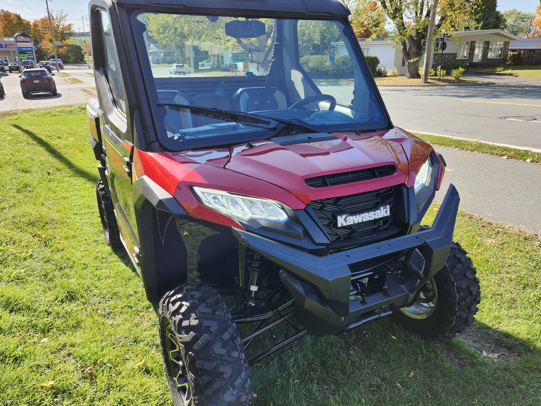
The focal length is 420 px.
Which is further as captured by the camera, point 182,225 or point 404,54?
point 404,54

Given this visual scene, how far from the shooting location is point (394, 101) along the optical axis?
17322 mm

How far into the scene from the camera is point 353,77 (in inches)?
128

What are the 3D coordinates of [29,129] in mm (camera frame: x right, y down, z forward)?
(-6540, -2001, 11669)

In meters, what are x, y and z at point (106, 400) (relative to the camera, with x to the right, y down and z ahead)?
(-1.04, 1.25, 2.70)

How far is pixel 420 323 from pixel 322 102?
179cm

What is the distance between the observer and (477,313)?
10.7 feet

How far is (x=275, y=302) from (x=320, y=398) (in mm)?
699

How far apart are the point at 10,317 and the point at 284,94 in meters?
2.83

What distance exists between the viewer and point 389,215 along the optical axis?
235 cm

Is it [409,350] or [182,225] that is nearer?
[182,225]

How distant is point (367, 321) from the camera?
2343 millimetres

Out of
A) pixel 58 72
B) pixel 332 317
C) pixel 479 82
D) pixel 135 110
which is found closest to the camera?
pixel 332 317

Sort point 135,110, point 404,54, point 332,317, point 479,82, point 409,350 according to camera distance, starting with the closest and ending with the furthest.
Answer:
1. point 332,317
2. point 135,110
3. point 409,350
4. point 479,82
5. point 404,54

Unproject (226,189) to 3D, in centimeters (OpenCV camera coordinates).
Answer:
(-22, -7, 212)

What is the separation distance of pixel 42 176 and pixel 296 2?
6.06m

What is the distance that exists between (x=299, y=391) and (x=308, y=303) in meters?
0.99

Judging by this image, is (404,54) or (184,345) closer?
(184,345)

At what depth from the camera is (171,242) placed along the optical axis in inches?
103

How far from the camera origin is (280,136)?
8.73 feet

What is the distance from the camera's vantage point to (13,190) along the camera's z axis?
6.52 m

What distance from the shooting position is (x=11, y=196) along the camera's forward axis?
6.23 meters

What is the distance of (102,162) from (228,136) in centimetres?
210
